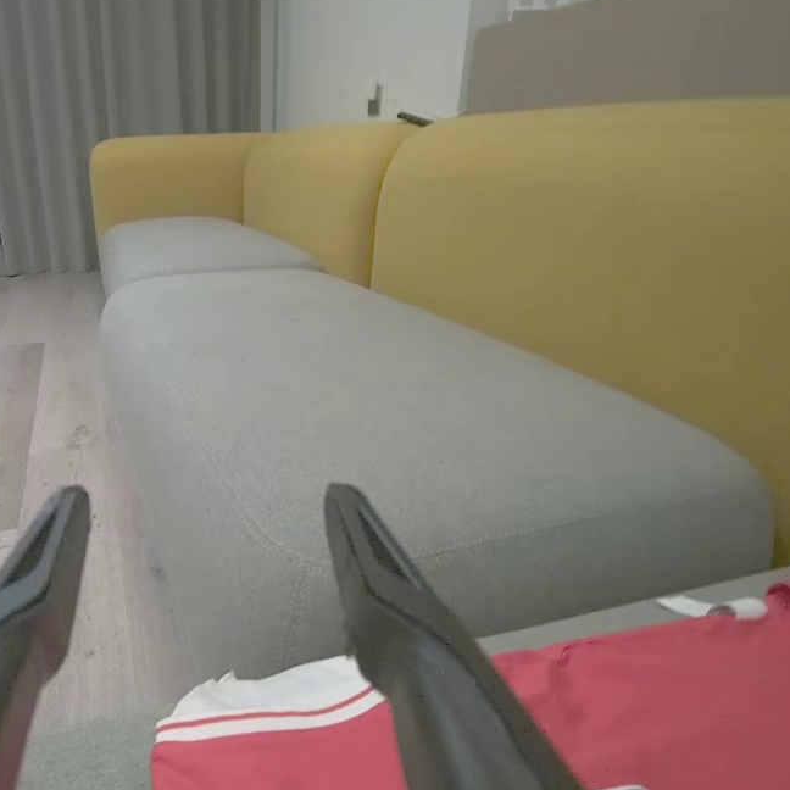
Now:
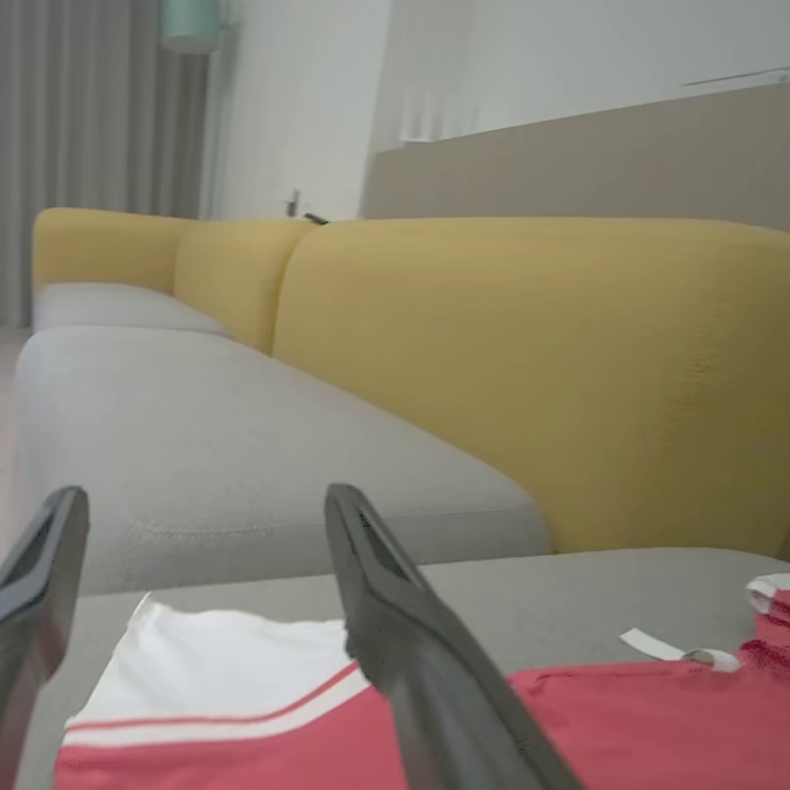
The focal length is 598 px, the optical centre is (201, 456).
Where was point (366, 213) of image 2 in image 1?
[470, 106]
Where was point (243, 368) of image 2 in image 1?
[357, 316]
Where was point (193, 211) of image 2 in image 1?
[254, 120]
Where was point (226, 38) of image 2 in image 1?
out of view
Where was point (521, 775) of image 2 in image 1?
on the gripper
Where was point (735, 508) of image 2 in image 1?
out of view
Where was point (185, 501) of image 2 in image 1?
hidden
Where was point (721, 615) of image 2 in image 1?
out of view
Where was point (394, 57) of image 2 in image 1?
out of view
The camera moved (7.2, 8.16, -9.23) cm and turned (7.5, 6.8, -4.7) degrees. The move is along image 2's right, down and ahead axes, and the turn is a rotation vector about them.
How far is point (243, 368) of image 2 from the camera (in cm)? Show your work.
Match in image 1: (357, 316)
Lens distortion: small
Corrected for the turn = (357, 316) rotated by (-7.5, -6.8, 4.7) degrees = (288, 409)
Disparity in x = 288 - 243 = 45 px
Pixels from centre = 288 - 201 = 87 px
Depth = (focal length * move right - pixels from centre * move ahead) / disparity = (598 * 7.2 - 87 * (-9.23)) / 45 = (4305.6 - (-803.01)) / 45 = 5108.61 / 45 = 113.5 cm
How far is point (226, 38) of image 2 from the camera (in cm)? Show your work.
Match in image 1: out of view, so can't triangulate
Depth by eye: about 299.2 cm
